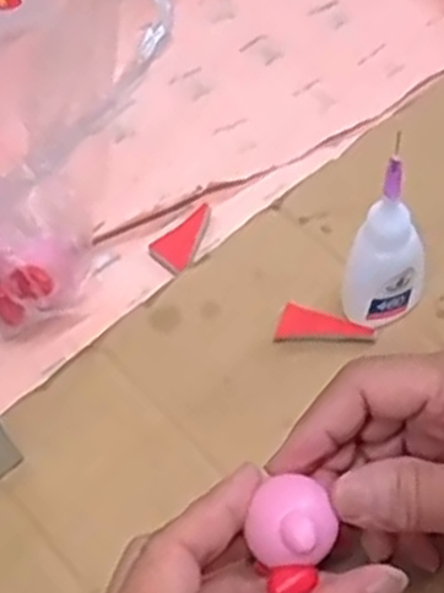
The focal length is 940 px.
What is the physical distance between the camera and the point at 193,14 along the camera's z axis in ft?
1.664

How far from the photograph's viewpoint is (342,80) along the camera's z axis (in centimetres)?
47.1

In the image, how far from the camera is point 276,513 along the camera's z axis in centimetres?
27.9

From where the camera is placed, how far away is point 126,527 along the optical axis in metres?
0.351

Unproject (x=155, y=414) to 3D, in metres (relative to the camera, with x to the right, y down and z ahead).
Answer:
(-0.026, 0.047, 0.374)

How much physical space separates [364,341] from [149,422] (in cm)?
9.3

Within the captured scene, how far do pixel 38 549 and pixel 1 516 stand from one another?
2.0 cm

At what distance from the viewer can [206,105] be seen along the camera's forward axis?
1.542 ft

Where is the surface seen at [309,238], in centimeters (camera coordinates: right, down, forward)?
(3.9, -2.6, 41.7)

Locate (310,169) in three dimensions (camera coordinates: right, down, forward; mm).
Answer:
(42, -60, 441)

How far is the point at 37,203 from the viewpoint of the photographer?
1.235 feet

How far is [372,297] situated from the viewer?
366mm

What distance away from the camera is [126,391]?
0.381 m

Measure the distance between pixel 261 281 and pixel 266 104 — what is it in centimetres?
10.7

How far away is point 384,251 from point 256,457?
0.306 ft

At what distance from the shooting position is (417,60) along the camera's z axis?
473 mm

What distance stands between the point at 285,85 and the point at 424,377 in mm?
231
